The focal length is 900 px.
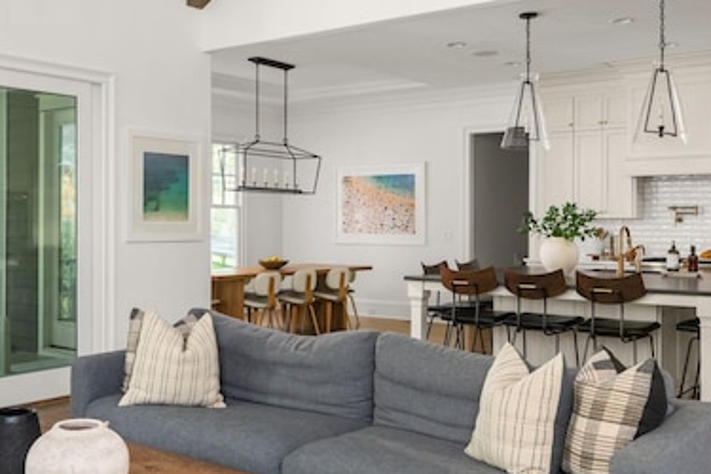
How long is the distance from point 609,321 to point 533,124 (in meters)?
1.51

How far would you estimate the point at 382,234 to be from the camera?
11.1 meters

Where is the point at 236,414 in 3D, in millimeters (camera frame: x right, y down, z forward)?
(-486, 721, 3590)

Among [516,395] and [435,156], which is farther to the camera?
[435,156]

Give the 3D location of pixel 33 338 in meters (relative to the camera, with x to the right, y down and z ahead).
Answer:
(-2.12, 0.66, 5.76)

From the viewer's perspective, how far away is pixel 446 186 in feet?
34.8

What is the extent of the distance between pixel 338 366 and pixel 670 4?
4042 mm

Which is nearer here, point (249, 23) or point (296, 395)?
point (296, 395)

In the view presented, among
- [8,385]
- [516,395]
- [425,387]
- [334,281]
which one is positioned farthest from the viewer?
[334,281]

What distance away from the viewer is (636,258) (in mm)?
7611

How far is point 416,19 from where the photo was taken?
579 centimetres

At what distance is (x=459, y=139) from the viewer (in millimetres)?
10453

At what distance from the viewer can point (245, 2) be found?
21.6ft

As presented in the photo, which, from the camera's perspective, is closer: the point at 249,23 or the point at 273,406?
the point at 273,406

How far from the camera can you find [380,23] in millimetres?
5888

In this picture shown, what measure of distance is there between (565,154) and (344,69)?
248cm

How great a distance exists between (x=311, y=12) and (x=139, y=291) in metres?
2.29

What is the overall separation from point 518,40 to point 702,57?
68.5 inches

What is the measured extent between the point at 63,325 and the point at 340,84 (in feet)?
17.9

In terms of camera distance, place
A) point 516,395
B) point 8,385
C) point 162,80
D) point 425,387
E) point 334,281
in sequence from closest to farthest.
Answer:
point 516,395 → point 425,387 → point 8,385 → point 162,80 → point 334,281

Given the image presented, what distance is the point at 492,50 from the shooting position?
7933 mm

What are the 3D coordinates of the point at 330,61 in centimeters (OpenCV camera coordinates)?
(-23, -162, 843)

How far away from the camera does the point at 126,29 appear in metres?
6.24
